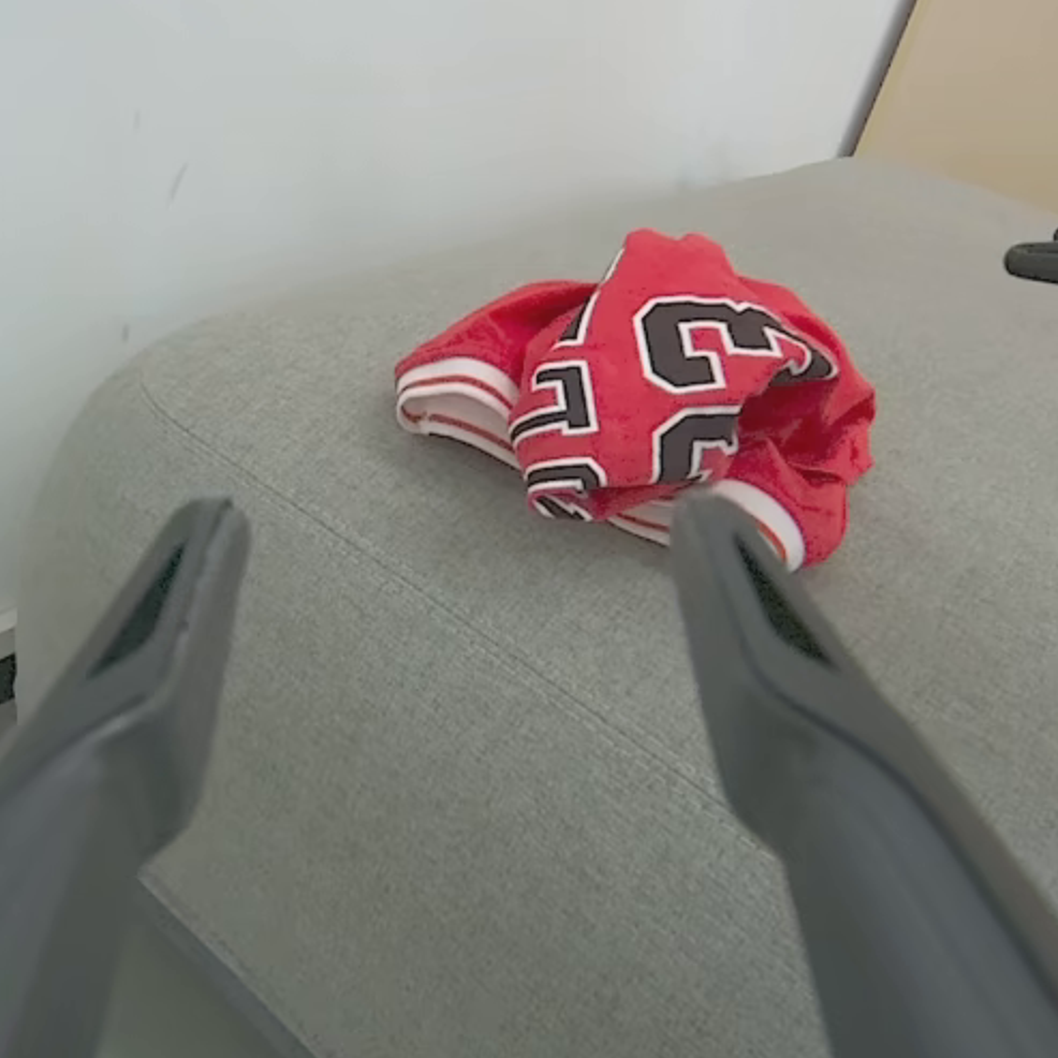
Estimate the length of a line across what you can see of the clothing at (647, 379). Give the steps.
Physical span ≈ 18.0 cm
Edge pixels: (446, 332), (868, 432)
Span in the image = sqrt((868 - 446)^2 + (432 - 332)^2) = 434 px
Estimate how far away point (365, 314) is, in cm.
51.7
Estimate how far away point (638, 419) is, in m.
0.35
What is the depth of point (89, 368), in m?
0.64
